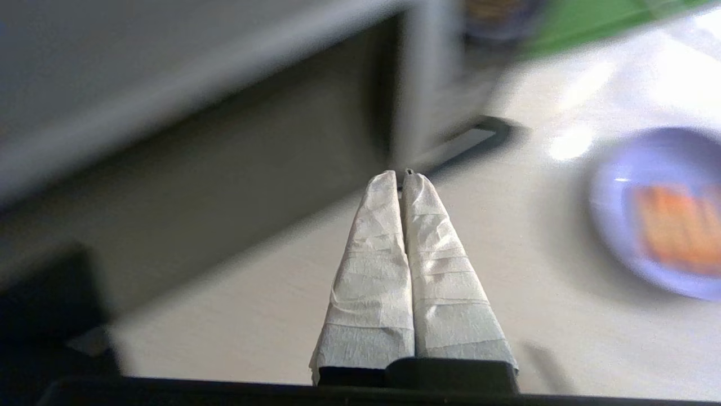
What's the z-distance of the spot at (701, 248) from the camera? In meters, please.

It's about 0.397m away.

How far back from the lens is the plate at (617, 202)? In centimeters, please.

Approximately 41.6cm.

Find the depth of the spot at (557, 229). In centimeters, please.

Approximately 40.8cm.

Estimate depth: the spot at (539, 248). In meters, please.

Approximately 0.402m.

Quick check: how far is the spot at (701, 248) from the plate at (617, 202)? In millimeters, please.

About 97mm apart.

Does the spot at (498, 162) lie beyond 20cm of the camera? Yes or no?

Yes

